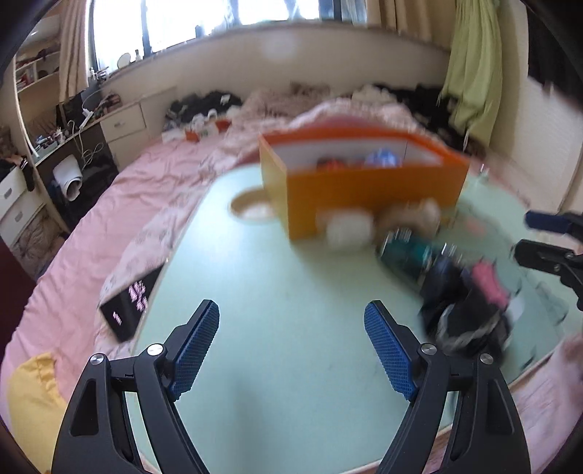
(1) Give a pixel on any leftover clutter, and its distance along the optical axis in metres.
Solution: (x=463, y=291), 0.09 meters
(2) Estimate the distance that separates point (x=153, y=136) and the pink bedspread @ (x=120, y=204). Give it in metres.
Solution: about 0.67 meters
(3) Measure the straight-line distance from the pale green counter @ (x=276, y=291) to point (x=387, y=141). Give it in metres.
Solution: about 0.26 meters
